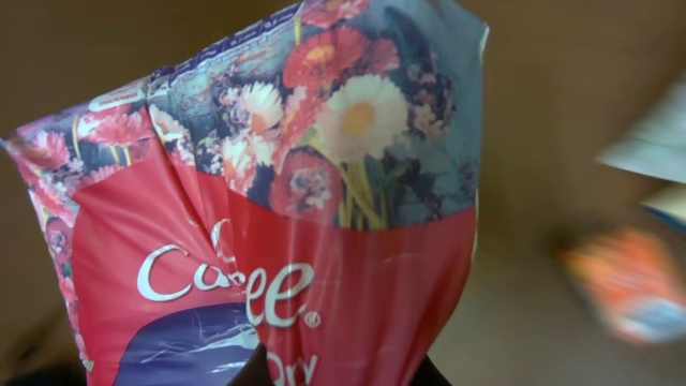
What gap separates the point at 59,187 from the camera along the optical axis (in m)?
0.099

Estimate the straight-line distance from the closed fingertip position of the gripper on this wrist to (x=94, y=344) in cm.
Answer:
7.4

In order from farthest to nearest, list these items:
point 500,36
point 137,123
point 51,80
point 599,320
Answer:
1. point 51,80
2. point 500,36
3. point 599,320
4. point 137,123

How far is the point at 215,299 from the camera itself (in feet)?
0.324

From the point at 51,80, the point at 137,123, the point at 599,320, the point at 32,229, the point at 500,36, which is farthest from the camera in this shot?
the point at 51,80

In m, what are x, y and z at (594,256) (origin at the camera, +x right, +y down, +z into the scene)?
(0.206, 0.053, 0.279)

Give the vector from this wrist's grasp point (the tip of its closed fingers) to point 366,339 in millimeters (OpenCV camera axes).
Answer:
(5, -8, -31)

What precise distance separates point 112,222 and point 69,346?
0.487 meters

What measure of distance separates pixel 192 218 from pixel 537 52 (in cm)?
33.6

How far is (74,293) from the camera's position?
0.333 feet

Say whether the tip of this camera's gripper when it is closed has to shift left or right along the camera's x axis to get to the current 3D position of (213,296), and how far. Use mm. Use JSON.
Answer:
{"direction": "left", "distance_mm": 36}

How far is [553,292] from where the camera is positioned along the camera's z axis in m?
0.294

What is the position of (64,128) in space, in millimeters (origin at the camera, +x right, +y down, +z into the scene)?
(-80, -18, 99)

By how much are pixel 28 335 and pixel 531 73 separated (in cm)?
65.7

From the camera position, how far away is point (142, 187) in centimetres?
9.7

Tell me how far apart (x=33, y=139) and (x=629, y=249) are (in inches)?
14.46

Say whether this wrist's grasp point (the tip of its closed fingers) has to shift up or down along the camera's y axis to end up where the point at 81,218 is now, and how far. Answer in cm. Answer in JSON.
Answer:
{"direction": "up", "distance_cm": 2.7}

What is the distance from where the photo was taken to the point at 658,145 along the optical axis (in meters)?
0.261

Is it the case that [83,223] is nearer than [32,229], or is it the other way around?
[83,223]

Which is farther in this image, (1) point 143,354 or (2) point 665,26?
(2) point 665,26

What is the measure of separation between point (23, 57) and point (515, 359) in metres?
0.716

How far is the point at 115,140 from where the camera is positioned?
97 mm

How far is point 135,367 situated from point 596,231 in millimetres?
332

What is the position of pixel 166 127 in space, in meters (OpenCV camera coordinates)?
(-0.047, -0.017, 0.093)

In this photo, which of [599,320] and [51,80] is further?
[51,80]

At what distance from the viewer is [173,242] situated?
98 mm

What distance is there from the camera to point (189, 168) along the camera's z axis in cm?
9.1
